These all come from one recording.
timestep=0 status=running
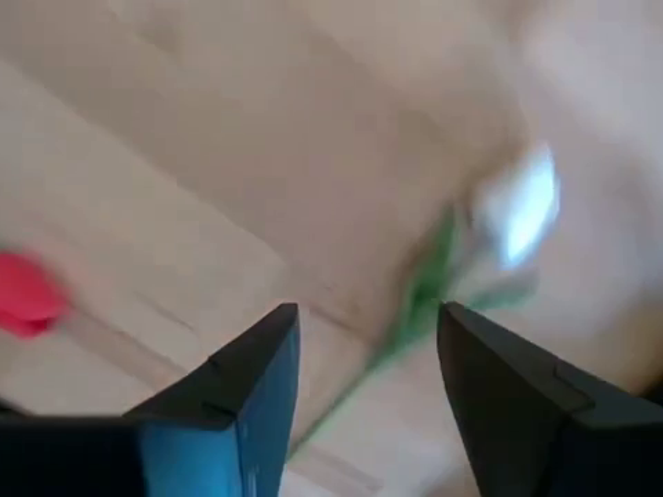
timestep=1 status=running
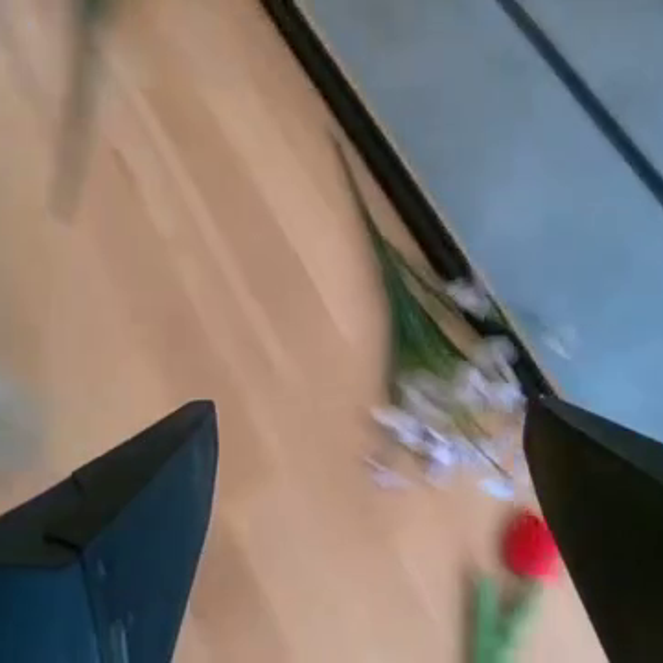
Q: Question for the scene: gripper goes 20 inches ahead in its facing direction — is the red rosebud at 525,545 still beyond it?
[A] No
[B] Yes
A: A
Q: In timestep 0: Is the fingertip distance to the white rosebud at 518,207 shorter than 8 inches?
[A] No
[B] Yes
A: B
